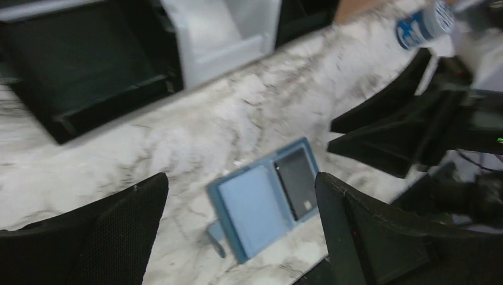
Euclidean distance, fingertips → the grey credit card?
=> 200 millimeters
